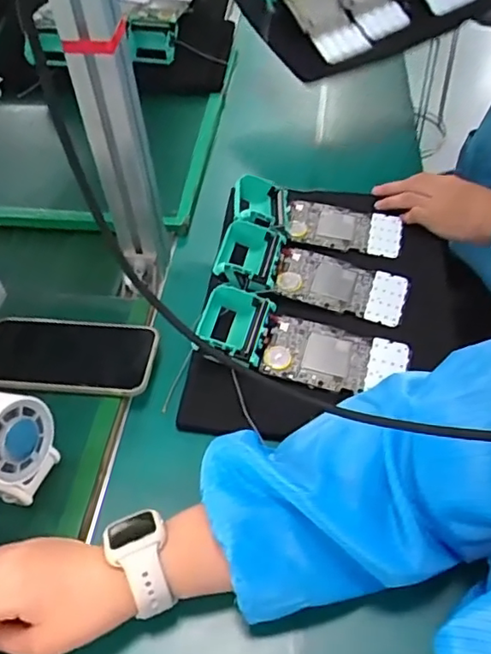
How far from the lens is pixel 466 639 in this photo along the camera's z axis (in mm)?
318

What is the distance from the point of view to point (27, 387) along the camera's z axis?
51.7cm

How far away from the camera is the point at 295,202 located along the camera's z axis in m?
0.671

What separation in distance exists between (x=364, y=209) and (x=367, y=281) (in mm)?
124

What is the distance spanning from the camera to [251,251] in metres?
0.636

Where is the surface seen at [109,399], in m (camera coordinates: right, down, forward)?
(-0.122, 0.065, 0.517)

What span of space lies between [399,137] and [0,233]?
23.98 inches

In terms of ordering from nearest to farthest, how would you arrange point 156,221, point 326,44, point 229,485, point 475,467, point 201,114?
point 475,467 → point 229,485 → point 156,221 → point 326,44 → point 201,114

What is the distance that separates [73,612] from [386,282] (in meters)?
0.410

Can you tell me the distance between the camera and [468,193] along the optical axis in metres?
0.617

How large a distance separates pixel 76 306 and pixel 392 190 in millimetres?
383

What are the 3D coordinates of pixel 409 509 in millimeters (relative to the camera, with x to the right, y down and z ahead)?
(112, 125, 392)

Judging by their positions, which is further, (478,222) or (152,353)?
(478,222)

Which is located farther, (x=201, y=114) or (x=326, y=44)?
(x=201, y=114)

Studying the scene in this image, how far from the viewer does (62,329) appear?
1.866ft

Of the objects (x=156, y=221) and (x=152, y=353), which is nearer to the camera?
(x=152, y=353)

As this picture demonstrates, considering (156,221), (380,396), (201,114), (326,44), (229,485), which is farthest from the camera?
(201,114)

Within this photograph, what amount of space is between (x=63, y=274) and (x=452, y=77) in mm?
1532

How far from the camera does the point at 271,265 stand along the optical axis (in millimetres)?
589

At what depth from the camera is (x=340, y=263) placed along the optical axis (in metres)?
0.606

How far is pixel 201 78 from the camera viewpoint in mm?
886

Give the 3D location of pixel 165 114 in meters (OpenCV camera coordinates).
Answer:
(-0.121, -0.323, 0.873)

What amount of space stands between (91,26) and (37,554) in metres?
0.382
